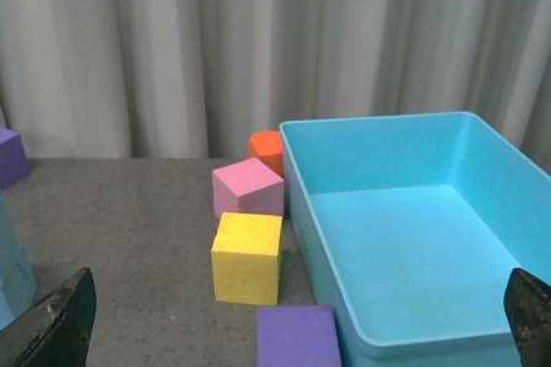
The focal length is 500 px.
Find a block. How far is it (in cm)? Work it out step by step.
Position in the image: (296, 338)
Opposite edges: (257, 365), (340, 362)
Size in the image = √((340 - 257)² + (365 - 362)²) = 83 px
Actual size ≈ 5.7 cm
Distance from the camera = focal length × actual size / size in the image = 500 × 5.7 / 83 = 34.3 cm
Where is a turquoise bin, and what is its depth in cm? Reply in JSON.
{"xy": [417, 210], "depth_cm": 59.5}
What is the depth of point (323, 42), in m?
0.689
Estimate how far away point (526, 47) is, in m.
0.636
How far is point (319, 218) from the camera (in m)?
0.584
